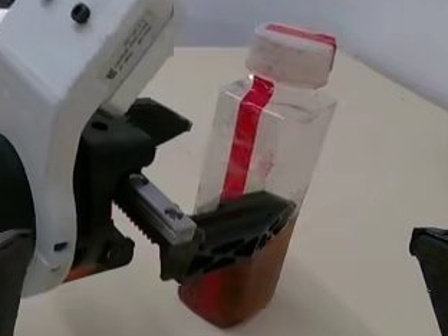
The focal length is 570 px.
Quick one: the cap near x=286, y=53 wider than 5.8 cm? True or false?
false
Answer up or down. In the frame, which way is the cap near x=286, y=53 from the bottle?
up
